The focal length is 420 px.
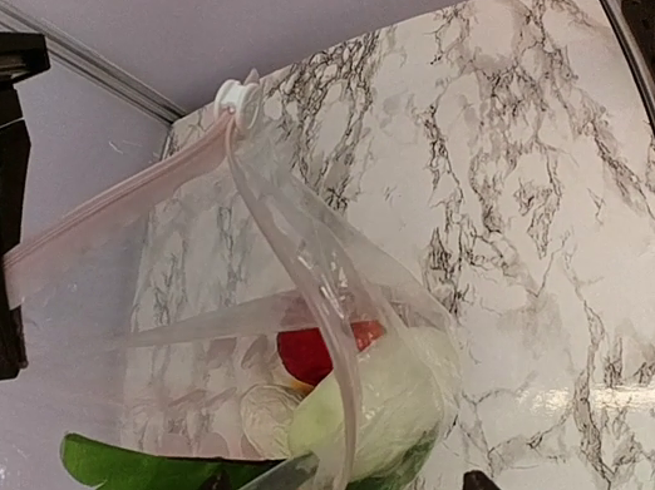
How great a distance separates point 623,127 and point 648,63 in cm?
7.9

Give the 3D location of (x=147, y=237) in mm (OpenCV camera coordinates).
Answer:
(-297, -15, 658)

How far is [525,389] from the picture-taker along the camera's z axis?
0.288 meters

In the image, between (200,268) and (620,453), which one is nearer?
(620,453)

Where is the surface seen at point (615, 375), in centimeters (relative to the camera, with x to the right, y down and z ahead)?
(21.2, 9.3, 25.1)

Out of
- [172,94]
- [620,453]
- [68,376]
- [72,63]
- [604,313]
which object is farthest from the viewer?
[172,94]

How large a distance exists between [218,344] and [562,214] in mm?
394

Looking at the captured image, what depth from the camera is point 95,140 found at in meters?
0.631

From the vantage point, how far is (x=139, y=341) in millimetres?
587

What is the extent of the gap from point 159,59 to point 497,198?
0.577 m

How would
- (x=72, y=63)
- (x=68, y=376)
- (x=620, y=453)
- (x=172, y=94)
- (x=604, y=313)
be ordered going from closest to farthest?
1. (x=620, y=453)
2. (x=604, y=313)
3. (x=68, y=376)
4. (x=72, y=63)
5. (x=172, y=94)

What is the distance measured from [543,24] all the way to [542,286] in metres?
0.288

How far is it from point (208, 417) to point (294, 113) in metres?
0.397

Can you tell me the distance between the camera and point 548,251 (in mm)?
311

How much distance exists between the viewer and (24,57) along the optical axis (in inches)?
3.76

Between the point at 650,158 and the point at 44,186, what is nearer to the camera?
the point at 650,158

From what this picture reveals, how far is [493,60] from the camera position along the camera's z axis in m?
0.397

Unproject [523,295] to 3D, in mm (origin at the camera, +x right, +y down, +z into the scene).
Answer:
(157, 39, 313)

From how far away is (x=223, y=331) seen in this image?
48.6 centimetres

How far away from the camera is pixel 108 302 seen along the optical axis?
2.019 ft

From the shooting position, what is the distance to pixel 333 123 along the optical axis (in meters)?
0.494

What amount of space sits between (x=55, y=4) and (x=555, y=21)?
681 mm

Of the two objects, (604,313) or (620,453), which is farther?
(604,313)
